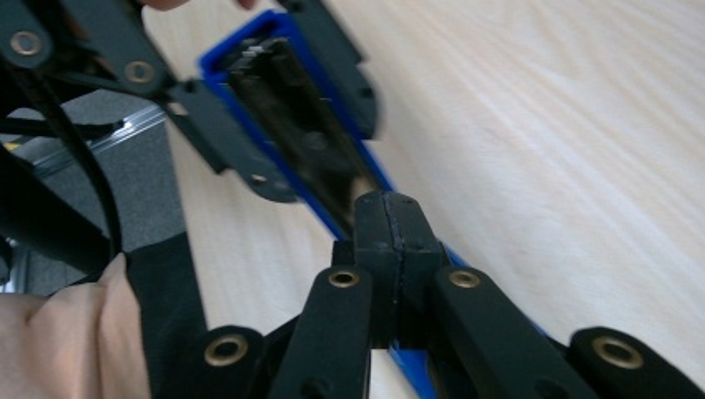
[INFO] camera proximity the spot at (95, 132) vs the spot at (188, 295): spot at (188, 295)
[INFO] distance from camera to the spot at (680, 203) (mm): 163
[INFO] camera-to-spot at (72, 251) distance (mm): 353
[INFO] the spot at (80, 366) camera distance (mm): 190
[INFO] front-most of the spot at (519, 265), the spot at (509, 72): spot at (519, 265)
